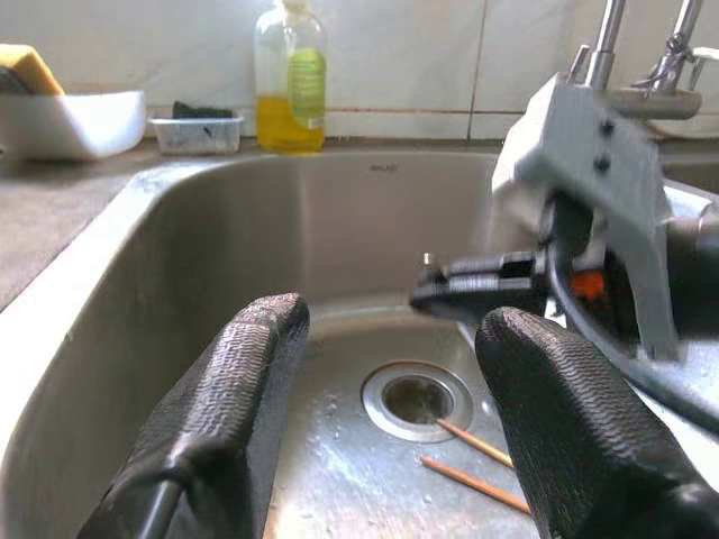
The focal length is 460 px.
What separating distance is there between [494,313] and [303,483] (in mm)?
296

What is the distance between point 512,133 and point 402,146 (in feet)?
1.15

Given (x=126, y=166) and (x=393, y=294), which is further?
(x=393, y=294)

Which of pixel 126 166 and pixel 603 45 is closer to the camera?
pixel 126 166

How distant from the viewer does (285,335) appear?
0.08 meters

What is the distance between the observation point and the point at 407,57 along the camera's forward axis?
19.36 inches

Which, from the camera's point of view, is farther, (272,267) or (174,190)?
(272,267)

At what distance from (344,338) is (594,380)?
1.454ft

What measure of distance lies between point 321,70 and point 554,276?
36.5 cm

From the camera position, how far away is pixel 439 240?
51.5 centimetres

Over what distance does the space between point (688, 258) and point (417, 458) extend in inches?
11.09

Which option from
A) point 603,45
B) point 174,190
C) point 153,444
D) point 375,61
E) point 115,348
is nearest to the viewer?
point 153,444

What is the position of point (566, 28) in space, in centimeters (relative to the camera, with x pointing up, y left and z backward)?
(27.3, -23.3, -51.3)

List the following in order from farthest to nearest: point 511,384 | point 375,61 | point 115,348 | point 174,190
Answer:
point 375,61 → point 174,190 → point 115,348 → point 511,384

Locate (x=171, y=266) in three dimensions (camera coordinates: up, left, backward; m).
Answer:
(0.002, 0.128, -0.308)

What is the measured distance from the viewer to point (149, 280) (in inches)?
10.33

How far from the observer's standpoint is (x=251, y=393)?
0.06 m

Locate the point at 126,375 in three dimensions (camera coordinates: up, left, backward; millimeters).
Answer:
(-48, 106, -205)

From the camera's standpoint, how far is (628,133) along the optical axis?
147mm

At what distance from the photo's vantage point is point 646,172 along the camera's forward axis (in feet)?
0.47

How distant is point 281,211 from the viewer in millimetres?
449

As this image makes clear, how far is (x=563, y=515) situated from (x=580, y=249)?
8.0 cm

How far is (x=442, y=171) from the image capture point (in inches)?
19.17
